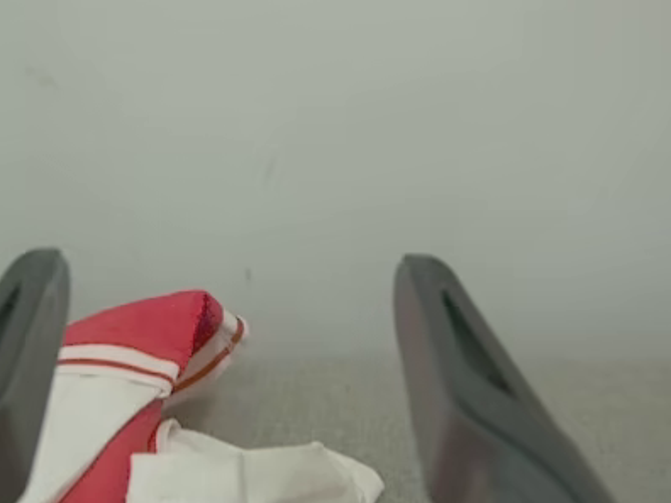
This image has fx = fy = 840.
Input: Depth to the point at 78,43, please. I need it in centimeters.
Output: 52.1
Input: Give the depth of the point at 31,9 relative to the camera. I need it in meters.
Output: 0.511
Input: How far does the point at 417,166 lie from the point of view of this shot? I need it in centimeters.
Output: 54.0
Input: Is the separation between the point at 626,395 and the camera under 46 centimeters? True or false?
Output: true
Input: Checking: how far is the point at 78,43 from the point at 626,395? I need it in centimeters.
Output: 37.8
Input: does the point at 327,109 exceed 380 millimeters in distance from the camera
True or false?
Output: true
